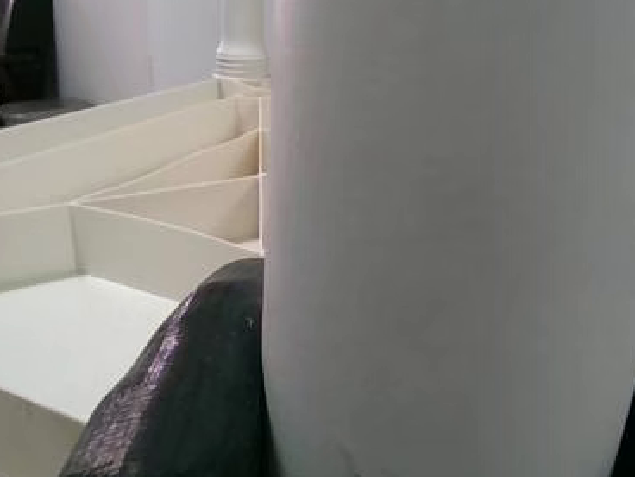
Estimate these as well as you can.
Estimate the distance between the camera and the point at (x=119, y=318).
[A] 283 mm
[B] 785 mm
[C] 559 mm
[D] 398 mm
Answer: [A]
How far is the point at (x=368, y=332) from where the picture was taken?
[A] 185 mm
[B] 30 mm
[C] 55 mm
[D] 101 mm
Answer: [C]
The point at (x=321, y=201) — depth?
[A] 56 mm
[B] 116 mm
Answer: [A]
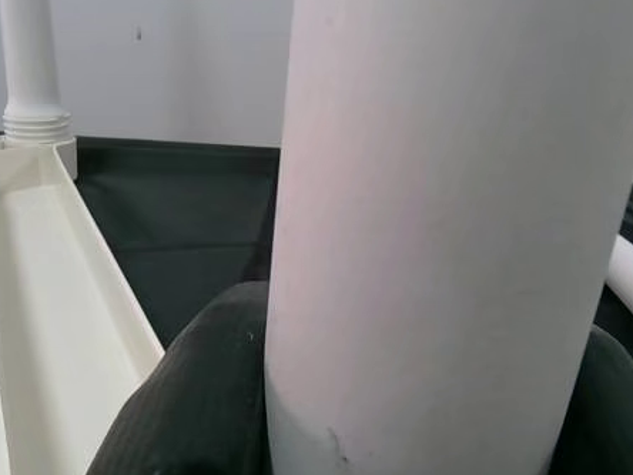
Estimate the distance between the camera and the point at (x=287, y=143).
[A] 218 mm
[B] 411 mm
[C] 116 mm
[D] 61 mm
Answer: [D]
How far is the point at (x=347, y=14) from where the picture was taken?
[A] 111 mm
[B] 26 mm
[C] 13 mm
[D] 54 mm
Answer: [D]
The point at (x=225, y=328) — depth?
[A] 68 mm
[B] 135 mm
Answer: [A]
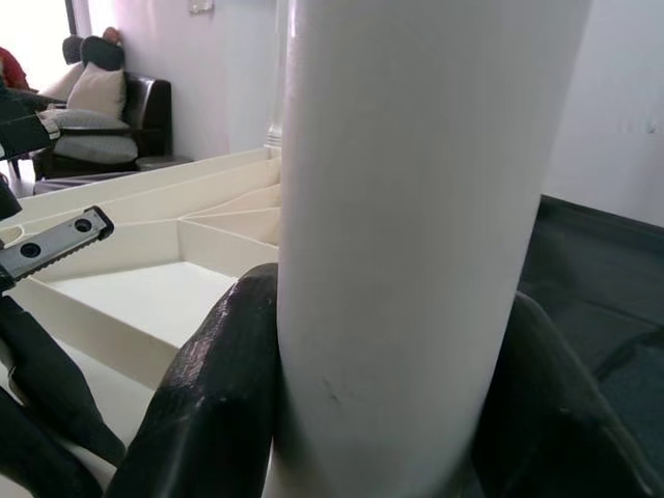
Estimate the distance between the camera and the point at (x=64, y=424).
[A] 149 mm
[B] 77 mm
Answer: [A]
How far is the point at (x=317, y=443) from where the picture was taken?
[A] 37 mm
[B] 61 mm
[C] 22 mm
Answer: [B]
The point at (x=24, y=346) — depth?
[A] 152 mm
[B] 262 mm
Answer: [A]
